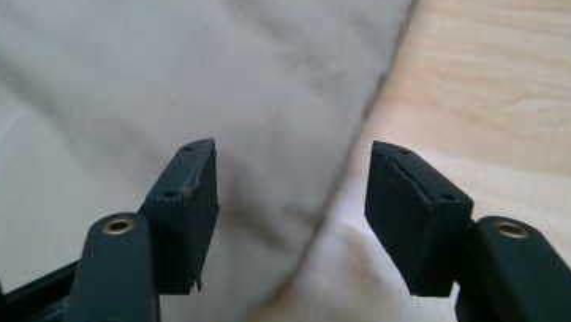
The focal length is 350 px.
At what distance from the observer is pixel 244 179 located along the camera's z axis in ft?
0.406

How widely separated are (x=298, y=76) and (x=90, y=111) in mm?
95

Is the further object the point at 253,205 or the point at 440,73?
the point at 440,73

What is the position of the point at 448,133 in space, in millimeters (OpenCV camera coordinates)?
(66, -11, 143)

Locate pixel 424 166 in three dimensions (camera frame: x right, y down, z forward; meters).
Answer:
(0.034, 0.001, 0.086)

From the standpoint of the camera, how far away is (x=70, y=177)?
0.134 metres

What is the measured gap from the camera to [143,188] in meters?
0.122

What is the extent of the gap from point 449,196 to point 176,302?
0.074 m

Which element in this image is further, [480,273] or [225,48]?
[225,48]

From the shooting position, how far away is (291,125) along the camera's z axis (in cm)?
14.2

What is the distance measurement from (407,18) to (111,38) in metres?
0.159

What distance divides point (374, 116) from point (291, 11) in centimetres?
7.6

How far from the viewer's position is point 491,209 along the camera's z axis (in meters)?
0.125

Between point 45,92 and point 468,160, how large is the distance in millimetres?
189

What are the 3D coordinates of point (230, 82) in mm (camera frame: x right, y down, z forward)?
(-26, -36, 159)

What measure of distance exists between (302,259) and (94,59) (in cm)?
14.6

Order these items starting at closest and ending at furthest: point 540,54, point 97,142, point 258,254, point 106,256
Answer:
point 106,256
point 258,254
point 97,142
point 540,54

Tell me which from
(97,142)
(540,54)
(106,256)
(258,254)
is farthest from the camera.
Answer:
(540,54)

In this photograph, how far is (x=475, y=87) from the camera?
15.6 centimetres

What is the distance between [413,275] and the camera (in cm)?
7.8

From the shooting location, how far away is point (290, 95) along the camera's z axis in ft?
0.497

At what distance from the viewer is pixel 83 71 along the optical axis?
16.4 centimetres

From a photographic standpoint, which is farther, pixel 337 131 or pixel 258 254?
pixel 337 131
